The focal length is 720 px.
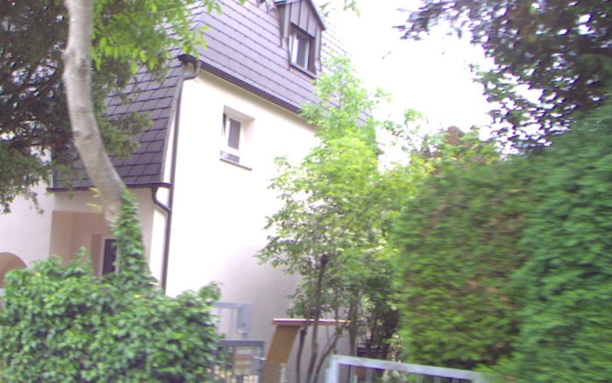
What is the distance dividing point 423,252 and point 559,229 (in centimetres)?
92

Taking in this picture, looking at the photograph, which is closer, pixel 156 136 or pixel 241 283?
pixel 156 136

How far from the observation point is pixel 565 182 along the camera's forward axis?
4959 millimetres

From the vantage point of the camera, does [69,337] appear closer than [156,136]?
Yes

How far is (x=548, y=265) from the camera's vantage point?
16.2 ft

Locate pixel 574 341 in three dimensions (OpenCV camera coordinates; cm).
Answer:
(161, 90, 475)

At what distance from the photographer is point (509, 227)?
5.31 m

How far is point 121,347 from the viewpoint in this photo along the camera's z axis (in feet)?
18.8

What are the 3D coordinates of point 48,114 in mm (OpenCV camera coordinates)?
(-4081, -1201, 11111)

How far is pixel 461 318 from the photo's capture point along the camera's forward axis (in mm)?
5300

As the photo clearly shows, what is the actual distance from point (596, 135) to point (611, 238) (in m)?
0.88

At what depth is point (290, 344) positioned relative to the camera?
1074cm

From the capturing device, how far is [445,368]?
5478 millimetres

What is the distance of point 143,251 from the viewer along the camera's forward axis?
20.5 ft

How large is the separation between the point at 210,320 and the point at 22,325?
180 cm

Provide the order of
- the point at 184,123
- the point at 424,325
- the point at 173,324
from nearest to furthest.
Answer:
the point at 424,325
the point at 173,324
the point at 184,123

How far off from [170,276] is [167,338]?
9.42m

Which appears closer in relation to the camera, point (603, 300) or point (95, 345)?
point (603, 300)

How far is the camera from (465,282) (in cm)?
531

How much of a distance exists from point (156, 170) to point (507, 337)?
10.5m

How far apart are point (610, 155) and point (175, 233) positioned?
11.2m

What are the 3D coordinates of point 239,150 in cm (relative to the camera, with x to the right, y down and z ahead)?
(-167, -95, 1782)

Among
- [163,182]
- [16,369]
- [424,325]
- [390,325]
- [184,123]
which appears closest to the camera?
[424,325]
